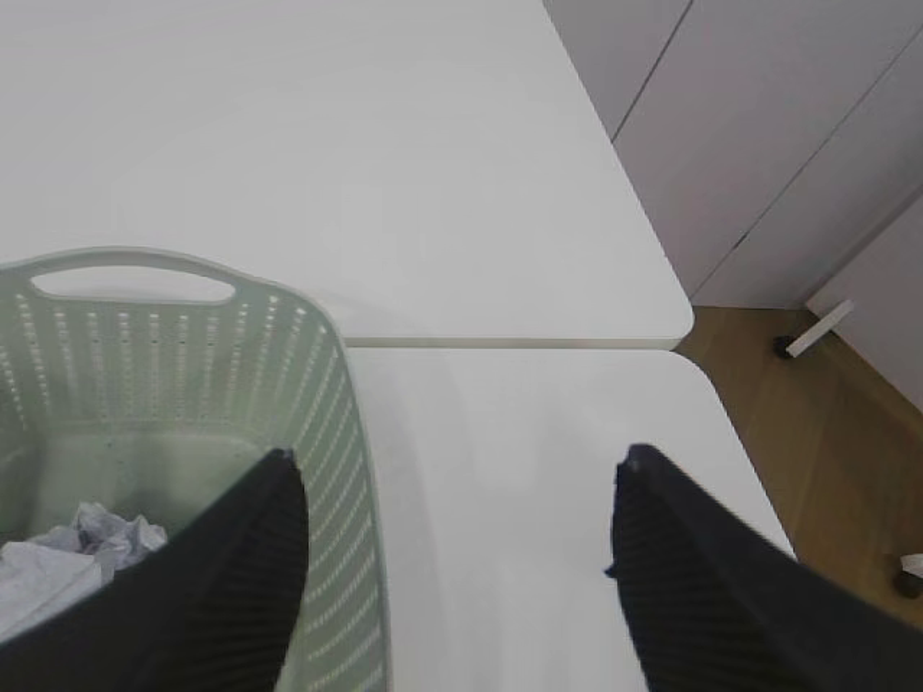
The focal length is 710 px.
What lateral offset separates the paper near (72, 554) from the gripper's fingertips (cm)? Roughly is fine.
About 12 centimetres left, I think.
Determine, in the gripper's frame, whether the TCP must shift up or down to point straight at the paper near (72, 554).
Move the gripper down.
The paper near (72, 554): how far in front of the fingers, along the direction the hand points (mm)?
77 millimetres from the fingertips.
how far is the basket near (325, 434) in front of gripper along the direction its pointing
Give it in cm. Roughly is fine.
14 centimetres or so.
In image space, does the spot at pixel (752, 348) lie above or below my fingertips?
The spot at pixel (752, 348) appears above the fingertips in the image.
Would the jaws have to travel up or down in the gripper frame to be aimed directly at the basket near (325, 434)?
Go down.
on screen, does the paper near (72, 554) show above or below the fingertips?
The paper near (72, 554) appears below the fingertips in the picture.
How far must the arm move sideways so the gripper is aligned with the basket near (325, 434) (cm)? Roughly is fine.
It comes to 5 centimetres left.
